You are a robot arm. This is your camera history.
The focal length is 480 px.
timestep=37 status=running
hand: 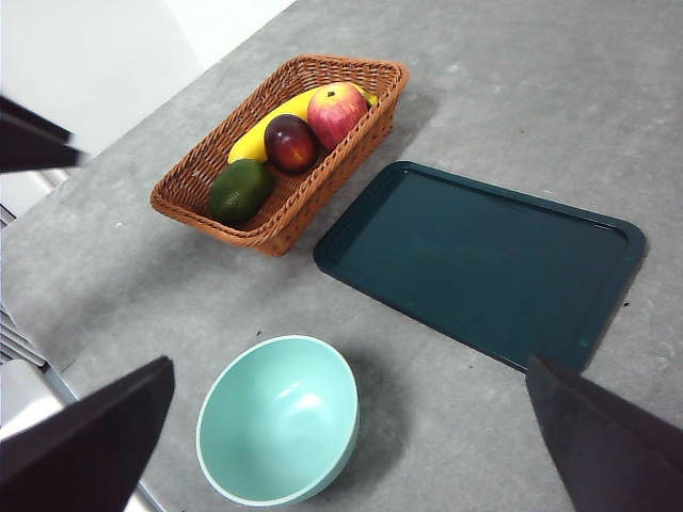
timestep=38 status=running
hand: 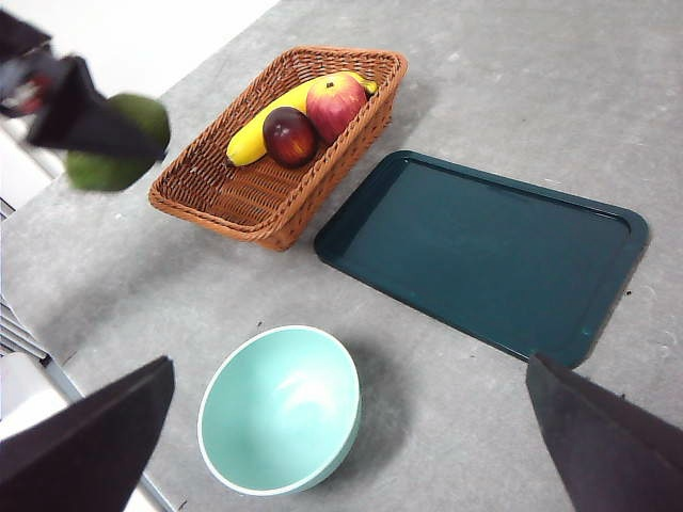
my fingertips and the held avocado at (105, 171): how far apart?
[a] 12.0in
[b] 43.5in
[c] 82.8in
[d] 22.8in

a

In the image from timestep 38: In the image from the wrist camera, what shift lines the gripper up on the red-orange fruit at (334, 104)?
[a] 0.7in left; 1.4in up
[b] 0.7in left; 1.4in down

a

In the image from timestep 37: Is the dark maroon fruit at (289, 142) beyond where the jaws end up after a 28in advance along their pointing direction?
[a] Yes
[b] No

b

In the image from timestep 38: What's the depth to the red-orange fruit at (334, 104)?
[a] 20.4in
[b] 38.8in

a

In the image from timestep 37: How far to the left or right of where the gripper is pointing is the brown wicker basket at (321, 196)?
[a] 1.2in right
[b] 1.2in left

b

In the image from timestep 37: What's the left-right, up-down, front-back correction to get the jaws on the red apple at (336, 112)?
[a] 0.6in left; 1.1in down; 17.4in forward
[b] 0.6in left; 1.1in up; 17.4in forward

b

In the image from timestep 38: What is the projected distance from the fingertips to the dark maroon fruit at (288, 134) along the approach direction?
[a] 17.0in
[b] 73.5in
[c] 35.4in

a

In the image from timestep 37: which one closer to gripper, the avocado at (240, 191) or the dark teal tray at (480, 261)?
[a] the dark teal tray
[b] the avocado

a

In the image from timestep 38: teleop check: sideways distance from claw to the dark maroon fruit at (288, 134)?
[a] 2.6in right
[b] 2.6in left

b

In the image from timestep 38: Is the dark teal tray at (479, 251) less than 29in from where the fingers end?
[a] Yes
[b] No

a

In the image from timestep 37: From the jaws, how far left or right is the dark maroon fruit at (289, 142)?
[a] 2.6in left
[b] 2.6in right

a

